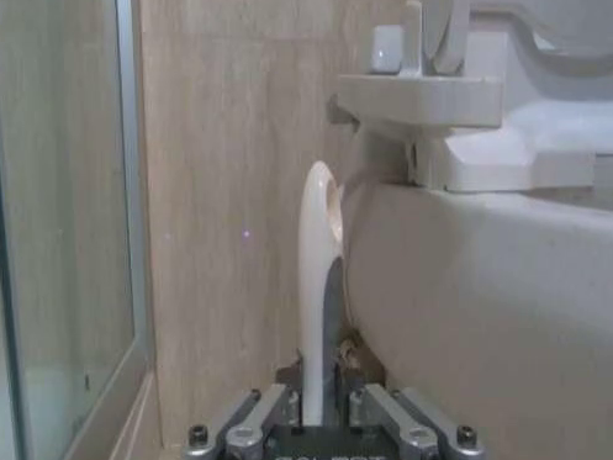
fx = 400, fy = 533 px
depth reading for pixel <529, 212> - 0.314 metres.
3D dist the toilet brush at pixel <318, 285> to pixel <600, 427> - 0.222 metres.
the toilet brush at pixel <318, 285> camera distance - 0.167 metres.
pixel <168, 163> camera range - 0.661 metres.
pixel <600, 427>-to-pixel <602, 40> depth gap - 0.212 metres.
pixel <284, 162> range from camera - 0.706 metres.
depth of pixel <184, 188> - 0.667 metres.
